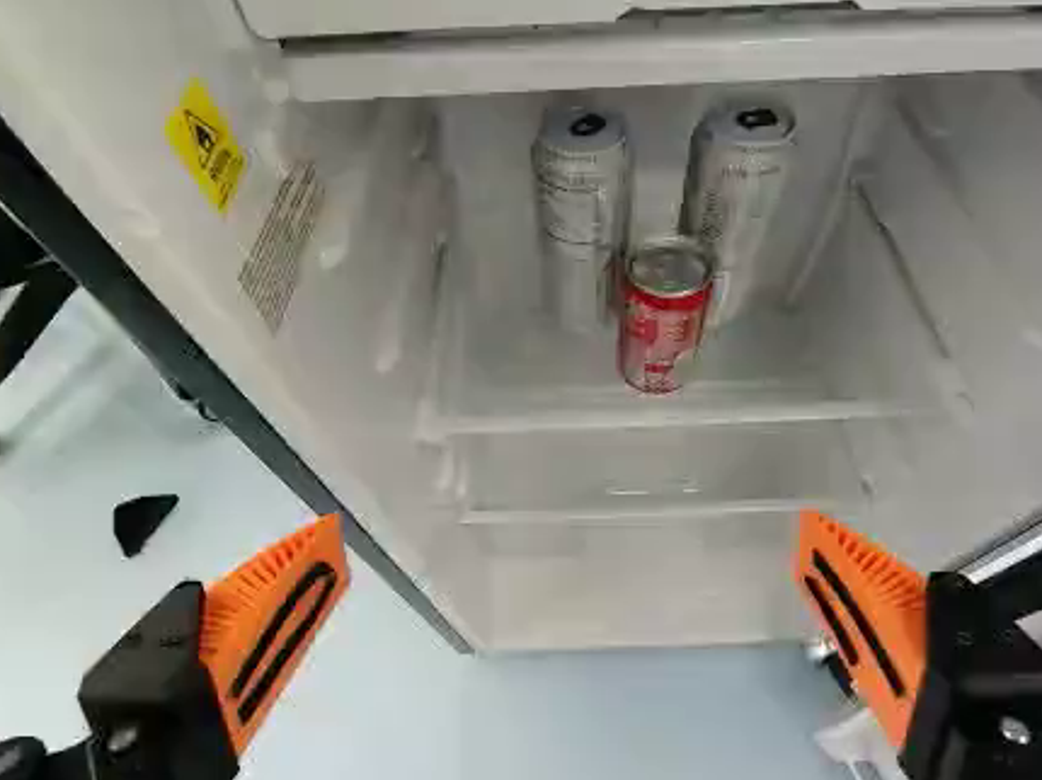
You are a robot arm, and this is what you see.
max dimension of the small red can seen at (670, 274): 107 millimetres.
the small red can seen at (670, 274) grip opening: 49 millimetres.
